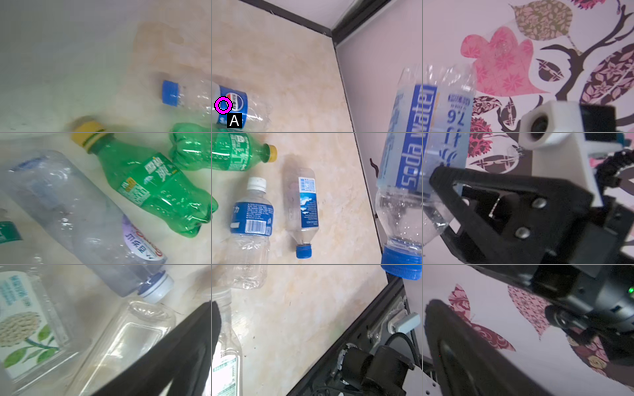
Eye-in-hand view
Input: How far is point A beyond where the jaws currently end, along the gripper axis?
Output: 290 millimetres
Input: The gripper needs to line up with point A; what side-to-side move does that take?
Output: 142 millimetres left
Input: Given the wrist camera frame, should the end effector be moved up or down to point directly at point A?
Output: Up
